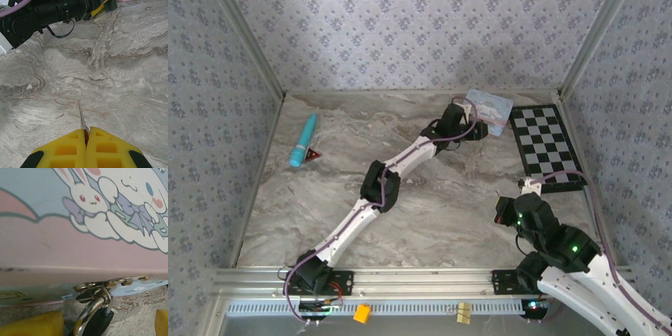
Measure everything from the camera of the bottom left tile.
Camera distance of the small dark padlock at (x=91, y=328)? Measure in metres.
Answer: 0.089
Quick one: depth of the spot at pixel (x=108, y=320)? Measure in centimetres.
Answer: 9.5
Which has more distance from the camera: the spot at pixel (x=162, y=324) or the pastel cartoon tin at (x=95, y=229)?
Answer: spot at pixel (x=162, y=324)
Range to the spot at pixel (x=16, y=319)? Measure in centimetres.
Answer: 9.7
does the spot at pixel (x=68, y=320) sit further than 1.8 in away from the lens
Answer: yes
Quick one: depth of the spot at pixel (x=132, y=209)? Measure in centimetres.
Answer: 6.6
